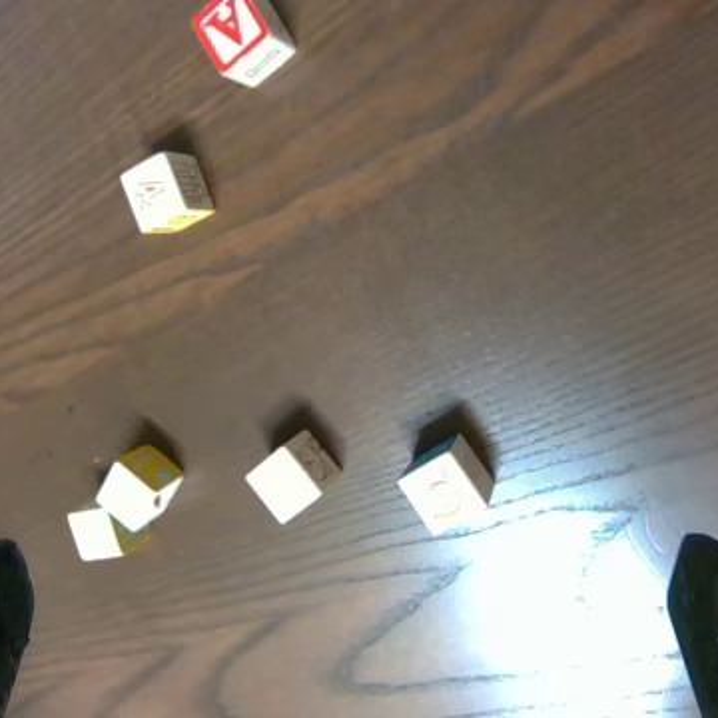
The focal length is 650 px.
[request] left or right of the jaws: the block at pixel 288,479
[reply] left
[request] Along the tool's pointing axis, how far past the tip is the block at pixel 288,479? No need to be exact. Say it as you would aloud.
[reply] one hundred ninety-one millimetres
